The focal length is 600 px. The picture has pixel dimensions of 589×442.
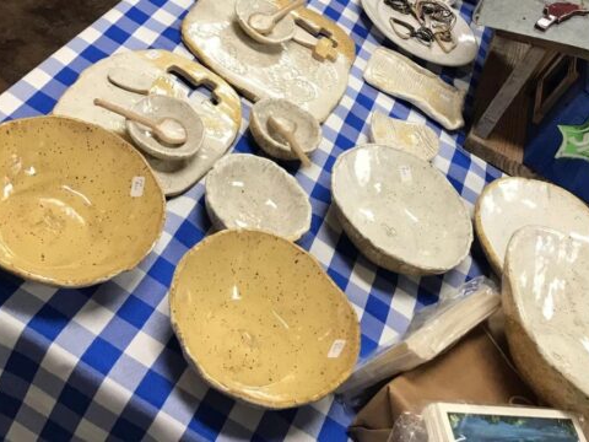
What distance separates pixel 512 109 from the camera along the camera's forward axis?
5.24 ft

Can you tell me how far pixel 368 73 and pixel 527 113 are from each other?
0.45 metres

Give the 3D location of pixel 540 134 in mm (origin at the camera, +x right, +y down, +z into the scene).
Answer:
(606, -213, 1451)

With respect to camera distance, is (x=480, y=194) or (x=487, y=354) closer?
(x=487, y=354)

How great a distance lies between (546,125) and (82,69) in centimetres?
106

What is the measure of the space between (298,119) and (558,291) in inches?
24.9

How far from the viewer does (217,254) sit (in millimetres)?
953

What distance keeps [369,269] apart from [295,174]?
255 mm

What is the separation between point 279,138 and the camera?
4.09 ft

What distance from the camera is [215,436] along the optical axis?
861 millimetres

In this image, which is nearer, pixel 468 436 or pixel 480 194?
pixel 468 436

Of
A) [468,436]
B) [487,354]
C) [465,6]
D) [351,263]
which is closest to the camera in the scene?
[468,436]

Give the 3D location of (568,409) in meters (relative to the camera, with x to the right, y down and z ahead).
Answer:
(0.40, 0.28, 0.86)

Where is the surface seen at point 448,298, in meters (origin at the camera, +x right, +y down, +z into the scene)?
(0.26, 0.13, 1.00)

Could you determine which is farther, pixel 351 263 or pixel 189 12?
pixel 189 12

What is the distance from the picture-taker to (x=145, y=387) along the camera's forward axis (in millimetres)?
866

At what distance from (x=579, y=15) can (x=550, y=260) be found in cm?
65

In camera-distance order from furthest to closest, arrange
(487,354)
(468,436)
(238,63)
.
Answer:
(238,63) > (487,354) > (468,436)

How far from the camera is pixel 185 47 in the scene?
1.37 m

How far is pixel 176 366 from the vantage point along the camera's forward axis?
2.95 feet

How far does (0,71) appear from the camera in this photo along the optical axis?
2206 mm

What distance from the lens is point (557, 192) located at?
1.40 meters

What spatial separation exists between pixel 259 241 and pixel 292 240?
4.8 inches
